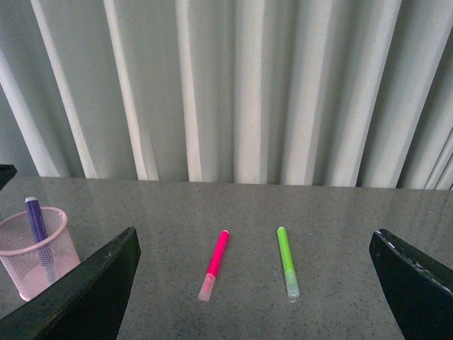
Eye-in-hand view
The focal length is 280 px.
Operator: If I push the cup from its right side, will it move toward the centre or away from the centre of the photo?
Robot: Away from the centre
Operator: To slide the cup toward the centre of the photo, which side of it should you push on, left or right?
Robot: Left
